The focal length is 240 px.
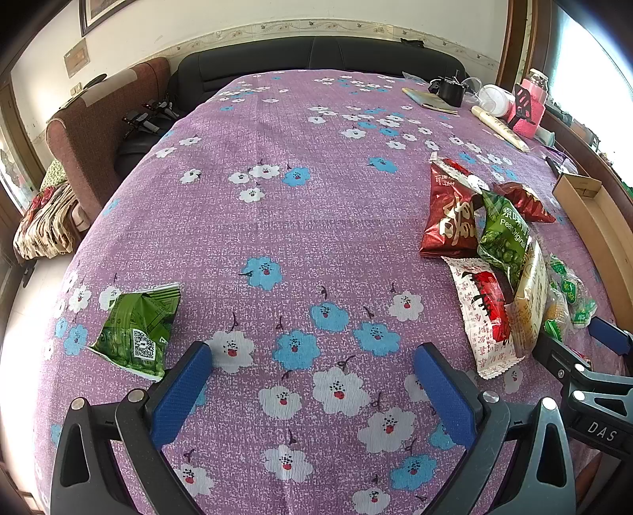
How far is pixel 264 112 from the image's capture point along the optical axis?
0.276 m

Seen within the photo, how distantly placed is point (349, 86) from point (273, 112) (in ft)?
0.733

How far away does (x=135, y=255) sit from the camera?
0.142m

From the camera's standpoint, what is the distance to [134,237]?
15.1 cm

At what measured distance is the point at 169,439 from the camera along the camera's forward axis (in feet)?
0.195

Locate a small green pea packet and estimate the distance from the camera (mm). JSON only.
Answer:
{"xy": [136, 330], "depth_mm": 89}

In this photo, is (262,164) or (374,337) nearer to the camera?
(374,337)

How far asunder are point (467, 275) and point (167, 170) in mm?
270

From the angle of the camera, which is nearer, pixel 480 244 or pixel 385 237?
pixel 480 244

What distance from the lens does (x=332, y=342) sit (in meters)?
0.116

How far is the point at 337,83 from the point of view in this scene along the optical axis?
0.389 m

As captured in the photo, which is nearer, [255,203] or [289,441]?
[289,441]

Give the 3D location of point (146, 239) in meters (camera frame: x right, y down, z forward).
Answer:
(-0.124, -0.025, 0.150)

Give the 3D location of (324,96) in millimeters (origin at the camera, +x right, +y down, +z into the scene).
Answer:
(19, -293, 326)

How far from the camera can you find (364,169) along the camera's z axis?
19.8 cm

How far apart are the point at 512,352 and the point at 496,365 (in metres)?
0.017

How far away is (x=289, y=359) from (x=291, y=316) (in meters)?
0.023

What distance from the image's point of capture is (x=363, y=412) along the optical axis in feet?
0.319
